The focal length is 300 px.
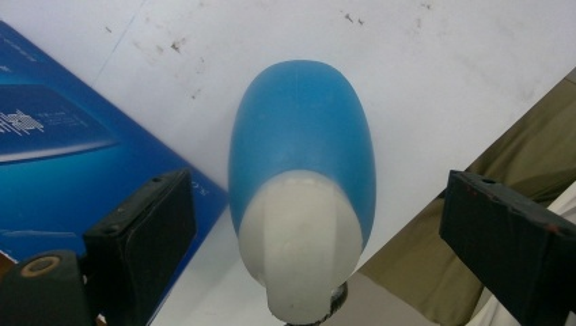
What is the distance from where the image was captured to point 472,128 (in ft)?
0.79

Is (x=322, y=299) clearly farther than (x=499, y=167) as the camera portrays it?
No

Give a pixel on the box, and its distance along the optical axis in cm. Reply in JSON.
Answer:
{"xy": [53, 150], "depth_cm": 16.5}

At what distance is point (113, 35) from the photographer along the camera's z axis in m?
0.24

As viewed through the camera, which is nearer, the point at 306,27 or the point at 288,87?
the point at 288,87

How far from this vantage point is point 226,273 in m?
0.28

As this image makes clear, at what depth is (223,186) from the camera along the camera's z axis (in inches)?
10.41

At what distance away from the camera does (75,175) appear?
16.2cm

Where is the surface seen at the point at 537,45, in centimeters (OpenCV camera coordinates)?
(19.1, -9.1, 22.4)

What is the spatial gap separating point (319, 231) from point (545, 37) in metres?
0.27

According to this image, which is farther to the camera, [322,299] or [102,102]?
[102,102]

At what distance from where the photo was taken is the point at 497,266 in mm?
75

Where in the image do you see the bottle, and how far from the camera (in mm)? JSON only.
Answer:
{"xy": [302, 143], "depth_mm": 83}

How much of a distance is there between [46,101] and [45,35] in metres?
0.09

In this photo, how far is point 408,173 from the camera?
25.3 cm

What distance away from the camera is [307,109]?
88 mm

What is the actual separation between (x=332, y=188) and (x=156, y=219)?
4.6cm

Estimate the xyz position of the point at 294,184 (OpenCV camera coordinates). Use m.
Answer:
(0.001, 0.005, 0.074)

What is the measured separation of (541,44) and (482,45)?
0.142 feet
